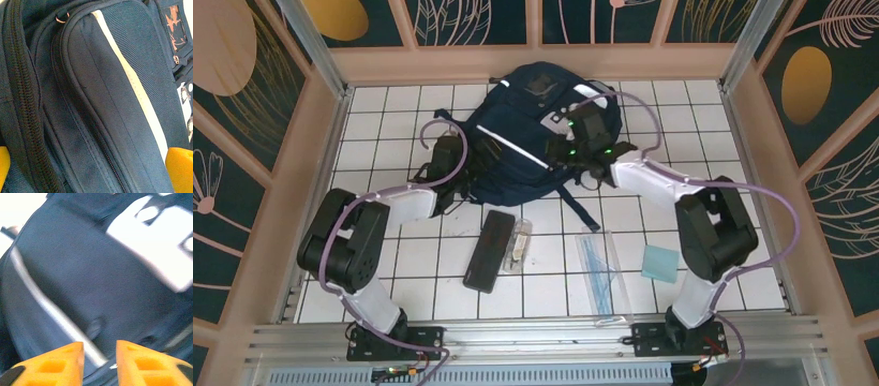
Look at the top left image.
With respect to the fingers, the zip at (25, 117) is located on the left.
